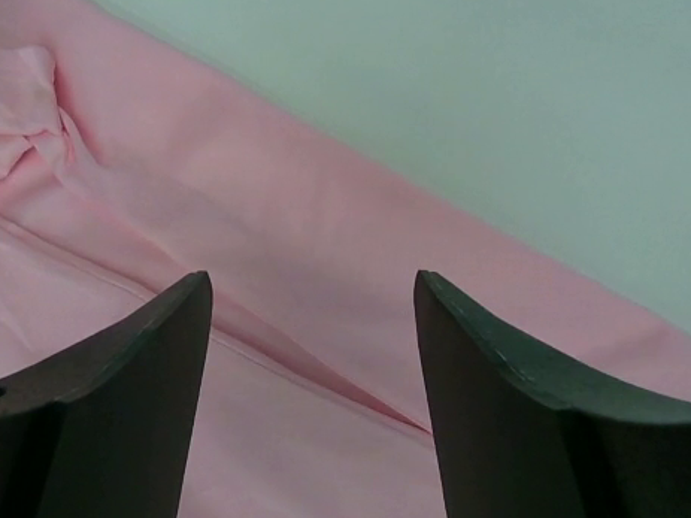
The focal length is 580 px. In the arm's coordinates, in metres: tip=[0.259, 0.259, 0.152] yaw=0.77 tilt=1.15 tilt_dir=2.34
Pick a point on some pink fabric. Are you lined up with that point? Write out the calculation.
Pink fabric: pixel (42, 164)
Where the gripper would land if it went straight down: (314, 330)
Offset right in the image ≈ -0.140 m
Offset up in the image ≈ 0.084 m
Image right, in the arm's axes = (cos(yaw), sin(yaw)) = (cos(0.77), sin(0.77)) = (0.718, 0.696)
Image up, in the arm's axes = (-sin(yaw), cos(yaw)) = (-0.696, 0.718)
Move = offset right · image right + offset up · image up = -0.140 · (0.718, 0.696) + 0.084 · (-0.696, 0.718) = (-0.159, -0.037) m
Target = tip + move = (0.259, 0.259) + (-0.159, -0.037) = (0.100, 0.222) m
Distance to move = √((-0.159)² + (-0.037)²) = 0.163 m
Lined up (within 0.02 m)? 0.163 ≥ 0.02, so no
